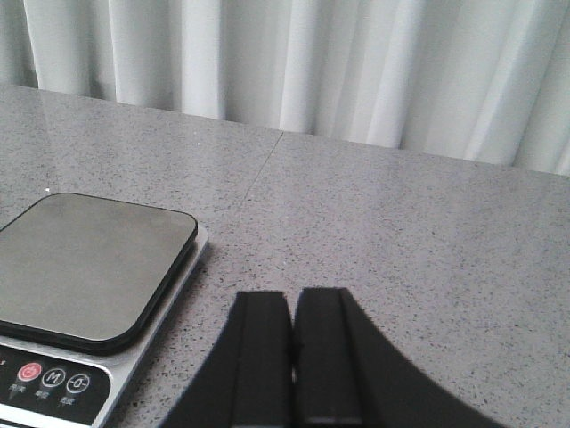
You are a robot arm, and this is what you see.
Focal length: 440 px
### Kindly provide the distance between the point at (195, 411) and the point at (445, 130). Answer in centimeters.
63.5 cm

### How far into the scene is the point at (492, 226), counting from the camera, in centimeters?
That's 46.7 cm.

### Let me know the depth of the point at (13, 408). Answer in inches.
The depth is 8.9 in.

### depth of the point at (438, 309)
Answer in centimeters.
Estimated at 35.1 cm.

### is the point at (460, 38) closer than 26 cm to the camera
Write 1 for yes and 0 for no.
0

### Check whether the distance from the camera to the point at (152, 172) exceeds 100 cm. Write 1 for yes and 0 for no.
0

